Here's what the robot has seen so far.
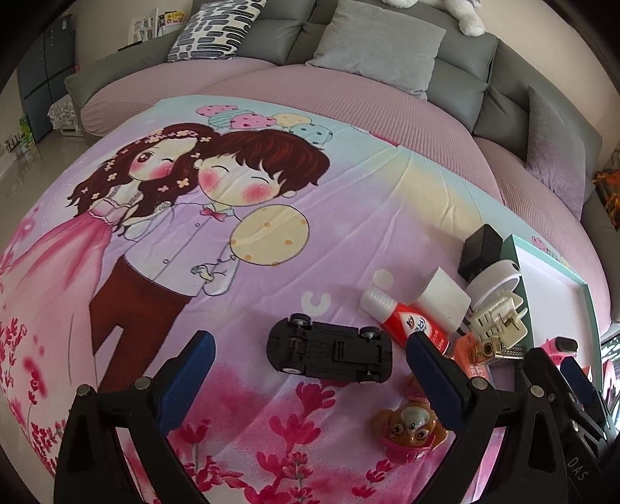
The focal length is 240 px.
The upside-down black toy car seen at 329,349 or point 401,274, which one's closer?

The upside-down black toy car seen at 329,349.

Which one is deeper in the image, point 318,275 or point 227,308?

Point 318,275.

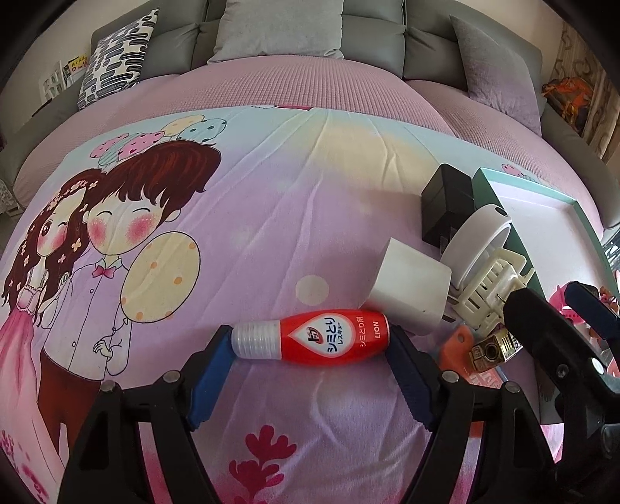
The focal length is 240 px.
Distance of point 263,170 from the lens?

17.9 cm.

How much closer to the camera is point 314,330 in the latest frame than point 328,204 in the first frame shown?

11.4 cm.

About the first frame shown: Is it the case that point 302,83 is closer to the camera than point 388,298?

No.

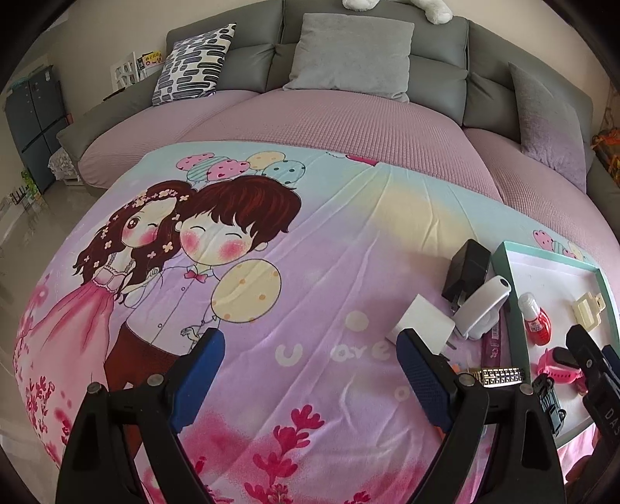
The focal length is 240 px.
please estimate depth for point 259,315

19.3 cm.

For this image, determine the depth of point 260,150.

35.2 cm.

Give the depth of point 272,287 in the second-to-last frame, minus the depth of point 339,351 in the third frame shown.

-4.2 cm.

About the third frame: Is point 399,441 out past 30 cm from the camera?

No.

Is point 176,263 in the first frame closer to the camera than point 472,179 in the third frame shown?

Yes.

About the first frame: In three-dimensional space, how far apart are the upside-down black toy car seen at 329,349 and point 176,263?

12.9 cm.

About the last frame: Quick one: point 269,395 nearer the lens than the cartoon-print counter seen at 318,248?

Yes.

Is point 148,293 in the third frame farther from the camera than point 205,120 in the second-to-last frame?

No.

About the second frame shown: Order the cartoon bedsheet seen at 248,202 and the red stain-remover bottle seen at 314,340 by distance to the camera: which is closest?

The red stain-remover bottle.

